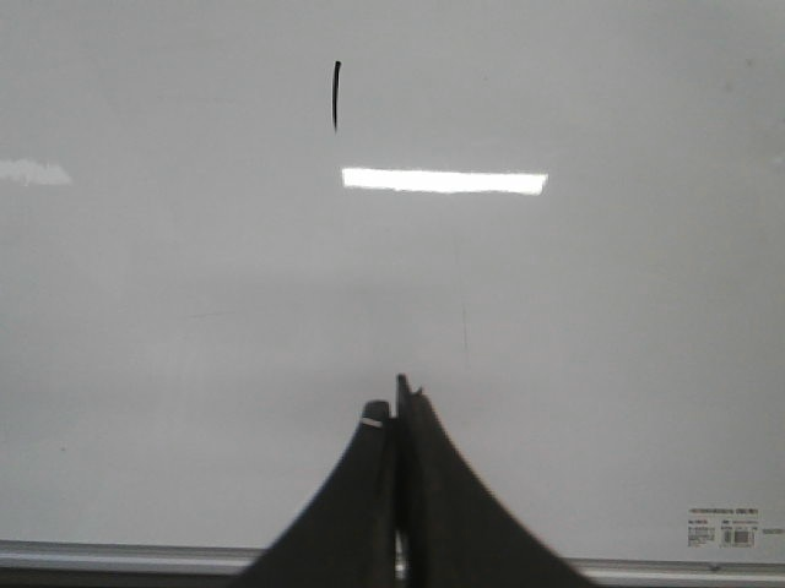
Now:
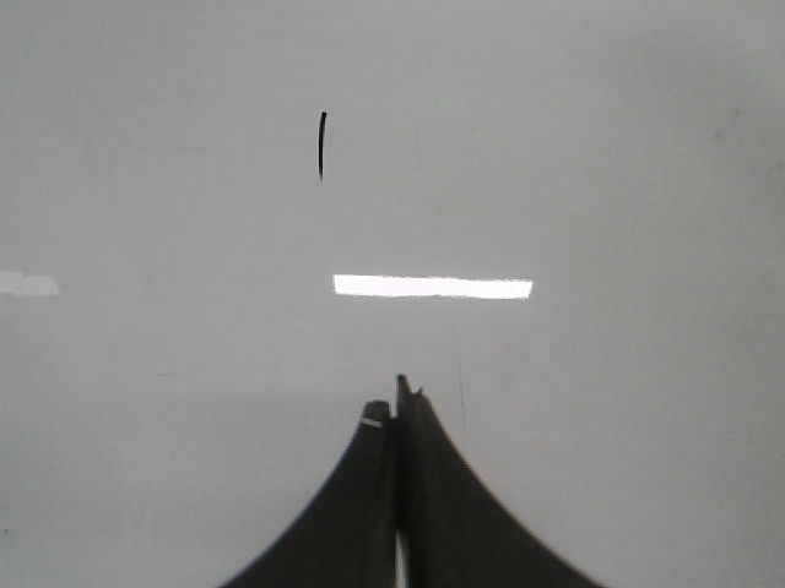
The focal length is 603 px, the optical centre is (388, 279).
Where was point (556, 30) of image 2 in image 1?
out of view
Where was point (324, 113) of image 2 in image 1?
[338, 62]
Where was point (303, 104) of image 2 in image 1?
[316, 54]
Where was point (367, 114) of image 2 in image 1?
[381, 67]
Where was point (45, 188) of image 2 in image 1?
[72, 141]
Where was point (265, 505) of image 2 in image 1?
[289, 432]
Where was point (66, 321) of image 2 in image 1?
[102, 269]
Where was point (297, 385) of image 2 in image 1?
[316, 329]
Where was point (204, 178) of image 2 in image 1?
[223, 132]
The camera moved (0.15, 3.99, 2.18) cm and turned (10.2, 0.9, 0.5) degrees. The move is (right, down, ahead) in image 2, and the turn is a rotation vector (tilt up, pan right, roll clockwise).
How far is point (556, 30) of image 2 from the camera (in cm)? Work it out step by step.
Same point in image 1: out of view, so can't triangulate
Depth ≈ 39.1 cm
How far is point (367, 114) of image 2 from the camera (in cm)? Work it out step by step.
Same point in image 1: (381, 67)
Lens distortion: small
Without the rotation = (381, 67) rotated by (-10.2, -0.9, -0.5) degrees = (371, 182)
Disparity in y = 182 - 114 = 68 px
Pixels from centre = 182 - 279 = -97 px
Depth = (focal length × move down - pixels from centre × move ahead) / disparity = (603 × 3.99 - (-97) × 2.18) / 68 = (2405.97 - (-211.46)) / 68 = 2617.43 / 68 = 38.5 cm
